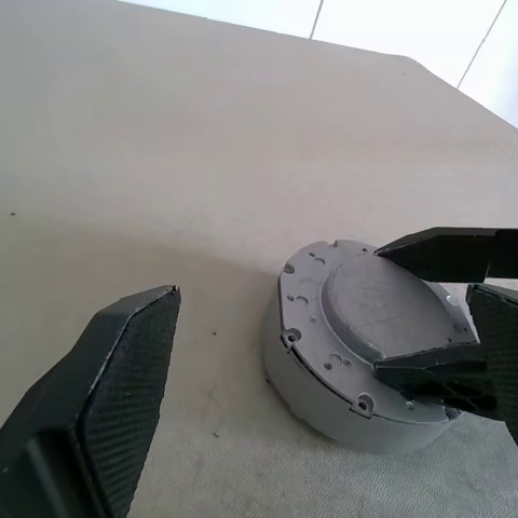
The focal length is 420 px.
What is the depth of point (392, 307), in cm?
17.9
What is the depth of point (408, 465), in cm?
17.2
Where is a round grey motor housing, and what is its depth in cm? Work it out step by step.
Position in the image: (352, 310)
Edges: (348, 445), (385, 260)
Span in the image = sqrt((385 - 348)^2 + (445 - 260)^2) = 189 px
True span ≈ 8.4 cm
Distance from the camera = focal length * true span / span in the image = 420 * 8.4 / 189 = 18.7 cm
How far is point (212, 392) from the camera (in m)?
0.171
